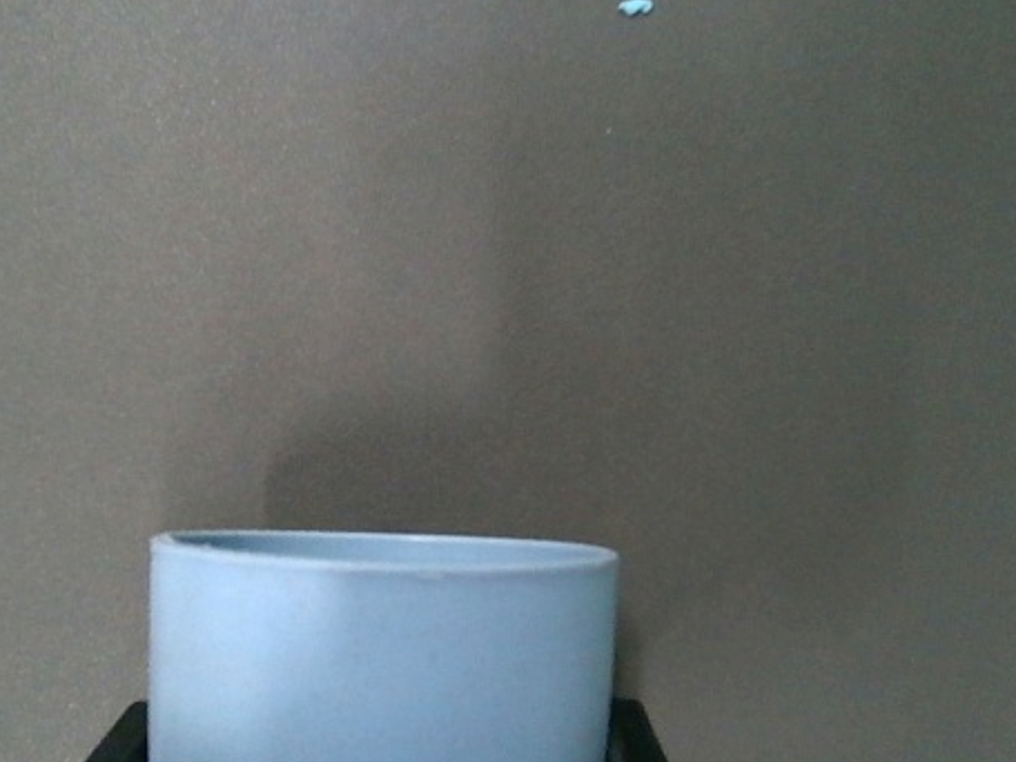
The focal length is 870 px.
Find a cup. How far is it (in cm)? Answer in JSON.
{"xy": [377, 747], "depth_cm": 10.4}
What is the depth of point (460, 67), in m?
0.190
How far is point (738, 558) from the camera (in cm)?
18.6
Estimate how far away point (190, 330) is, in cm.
18.4
